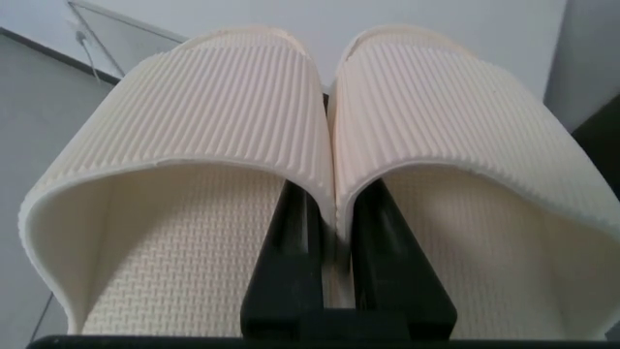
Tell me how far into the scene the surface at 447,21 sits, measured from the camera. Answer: That's 397 millimeters.
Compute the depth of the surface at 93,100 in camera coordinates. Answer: That's 1355 millimeters.
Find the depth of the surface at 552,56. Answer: Approximately 392 millimeters.
